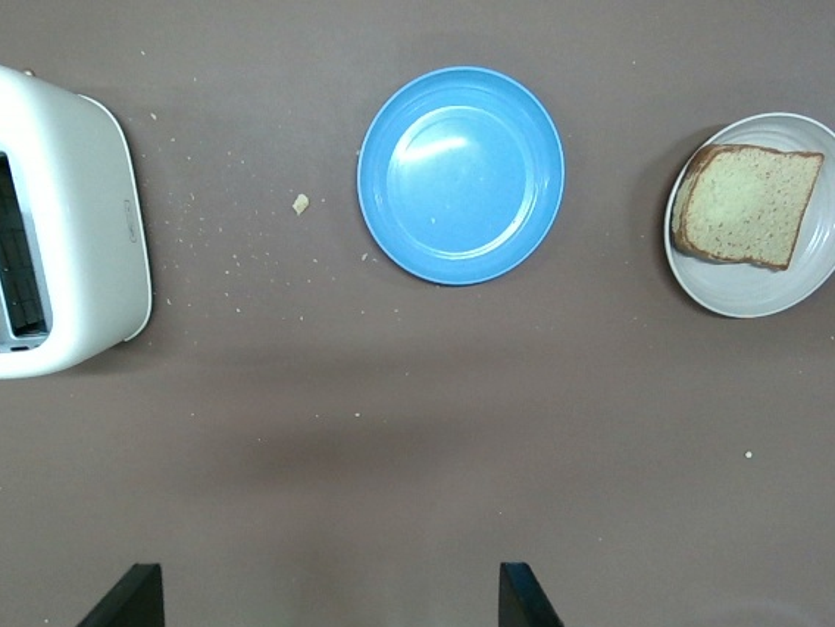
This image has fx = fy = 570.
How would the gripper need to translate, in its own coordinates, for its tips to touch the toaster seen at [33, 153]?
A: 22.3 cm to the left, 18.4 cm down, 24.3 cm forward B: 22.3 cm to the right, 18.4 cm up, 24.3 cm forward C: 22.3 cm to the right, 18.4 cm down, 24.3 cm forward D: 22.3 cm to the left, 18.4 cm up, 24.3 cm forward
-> D
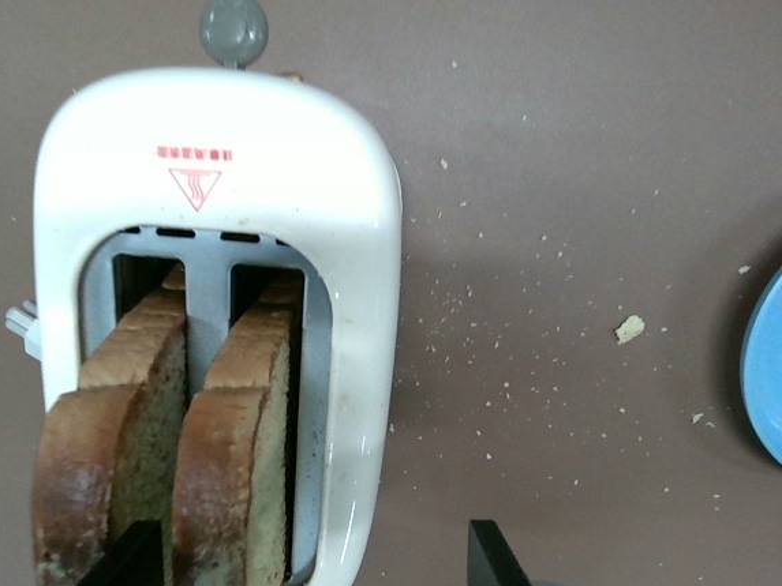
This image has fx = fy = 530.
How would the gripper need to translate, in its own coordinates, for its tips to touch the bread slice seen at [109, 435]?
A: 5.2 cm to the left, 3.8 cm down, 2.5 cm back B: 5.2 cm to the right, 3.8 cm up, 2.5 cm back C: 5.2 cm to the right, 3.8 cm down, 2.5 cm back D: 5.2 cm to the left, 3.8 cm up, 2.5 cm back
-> D
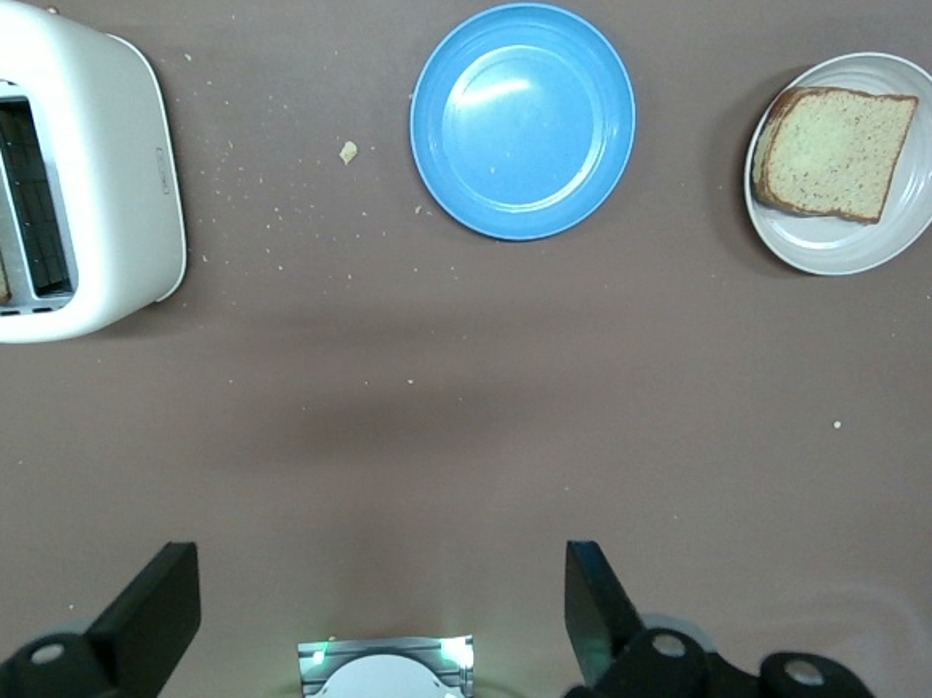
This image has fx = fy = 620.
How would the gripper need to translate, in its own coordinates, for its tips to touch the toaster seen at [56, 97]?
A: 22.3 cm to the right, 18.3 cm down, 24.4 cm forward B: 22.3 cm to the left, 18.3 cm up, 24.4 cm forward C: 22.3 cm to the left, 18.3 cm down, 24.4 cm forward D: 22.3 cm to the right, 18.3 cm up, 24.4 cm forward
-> B
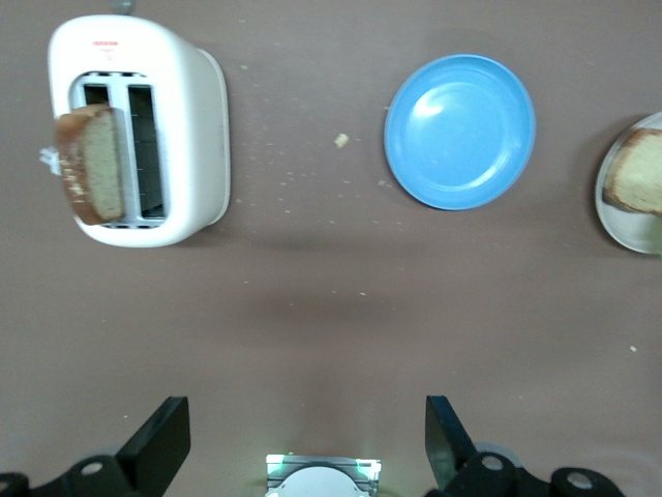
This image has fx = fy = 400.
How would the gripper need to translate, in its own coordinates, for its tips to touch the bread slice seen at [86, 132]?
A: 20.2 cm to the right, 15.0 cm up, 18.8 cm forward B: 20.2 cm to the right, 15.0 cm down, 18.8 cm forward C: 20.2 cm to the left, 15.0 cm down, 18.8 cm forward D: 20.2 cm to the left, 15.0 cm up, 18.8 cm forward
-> D
